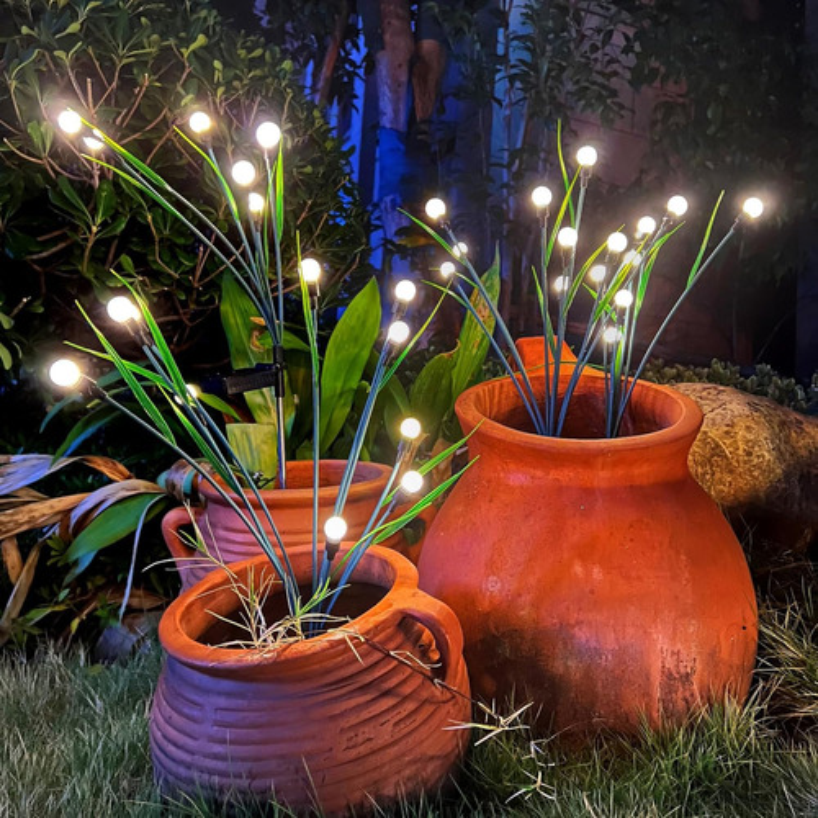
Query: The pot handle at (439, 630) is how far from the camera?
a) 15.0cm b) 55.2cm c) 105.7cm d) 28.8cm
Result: c) 105.7cm
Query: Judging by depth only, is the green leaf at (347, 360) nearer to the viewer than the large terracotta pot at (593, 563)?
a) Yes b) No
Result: b) No
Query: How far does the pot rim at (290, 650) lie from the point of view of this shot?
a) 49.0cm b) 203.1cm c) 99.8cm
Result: c) 99.8cm
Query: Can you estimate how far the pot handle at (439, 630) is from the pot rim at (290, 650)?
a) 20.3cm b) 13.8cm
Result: b) 13.8cm
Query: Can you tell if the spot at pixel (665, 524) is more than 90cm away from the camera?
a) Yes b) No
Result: a) Yes
